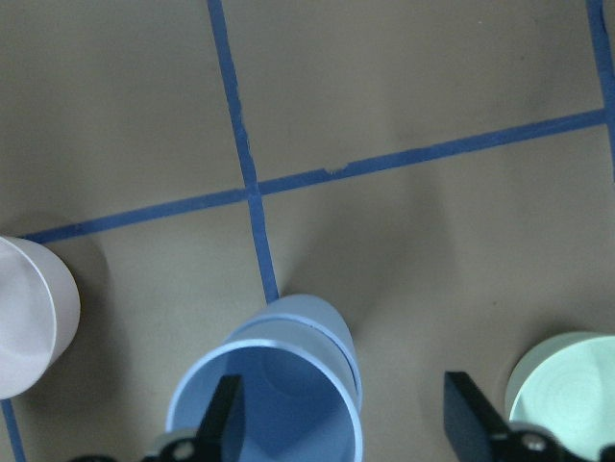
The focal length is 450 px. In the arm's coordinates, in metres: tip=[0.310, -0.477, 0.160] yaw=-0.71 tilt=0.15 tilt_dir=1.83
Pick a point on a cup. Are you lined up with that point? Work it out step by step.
Cup: pixel (39, 295)
Spot straight below the gripper: (349, 339)
Gap right in the picture ~ -0.240 m
Gap up in the picture ~ 0.008 m
Picture right, in the arm's axes = (cos(yaw), sin(yaw)) = (cos(-0.71), sin(-0.71)) = (0.758, -0.652)
Picture up, in the arm's axes = (-sin(yaw), cos(yaw)) = (0.652, 0.758)
Move = gap right * picture right + gap up * picture up = -0.240 * (0.758, -0.652) + 0.008 * (0.652, 0.758) = (-0.177, 0.163) m
New position = tip + move = (0.310, -0.477) + (-0.177, 0.163) = (0.133, -0.314) m
Distance to move = sqrt((-0.177)**2 + 0.163**2) = 0.241 m
Lined up (within 0.02 m)? 0.241 >= 0.02, so no
